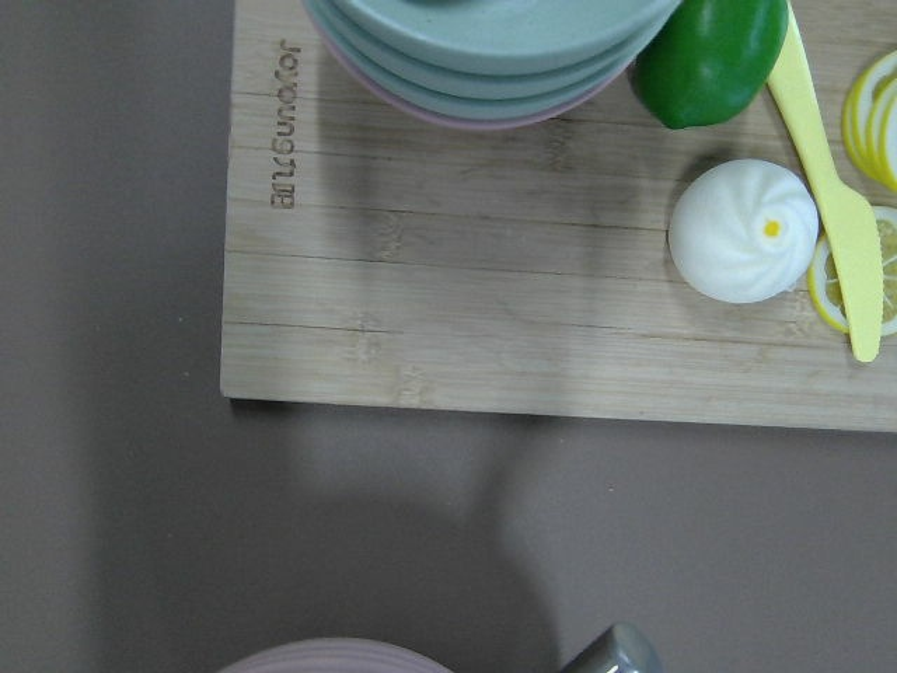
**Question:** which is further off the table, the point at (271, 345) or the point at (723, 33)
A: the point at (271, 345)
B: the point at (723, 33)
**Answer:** B

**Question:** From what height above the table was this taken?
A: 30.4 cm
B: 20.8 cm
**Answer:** A

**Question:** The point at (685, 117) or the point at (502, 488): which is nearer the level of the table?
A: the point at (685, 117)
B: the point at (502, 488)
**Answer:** B

